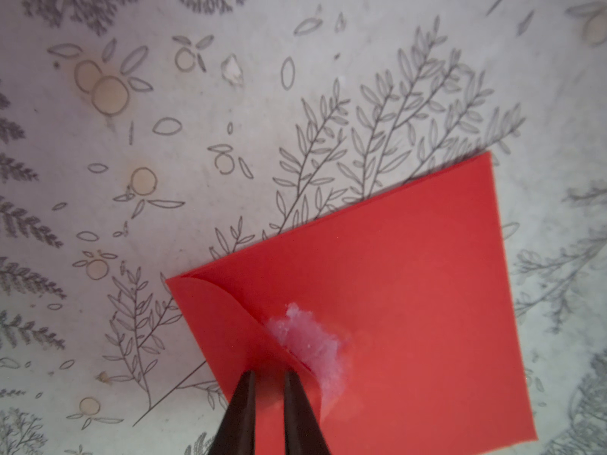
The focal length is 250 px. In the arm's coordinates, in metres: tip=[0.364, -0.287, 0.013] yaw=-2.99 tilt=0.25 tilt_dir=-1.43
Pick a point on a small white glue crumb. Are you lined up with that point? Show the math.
Small white glue crumb: pixel (233, 72)
Going straight down, the gripper lands at: (276, 380)
Error right in the image ≈ -0.012 m
Error up in the image ≈ 0.096 m
Image right, in the arm's axes = (cos(yaw), sin(yaw)) = (cos(-2.99), sin(-2.99)) = (-0.989, -0.151)
Image up, in the arm's axes = (-sin(yaw), cos(yaw)) = (0.151, -0.989)
Move = error right × image right + error up × image up = -0.012 × (-0.989, -0.151) + 0.096 × (0.151, -0.989) = (0.026, -0.093) m
Goal = tip + move = (0.364, -0.287) + (0.026, -0.093) = (0.390, -0.380) m
Length of the move = √(0.026² + (-0.093)²) = 0.097 m
Lined up (within 0.02 m)? 0.097 ≥ 0.02, so no
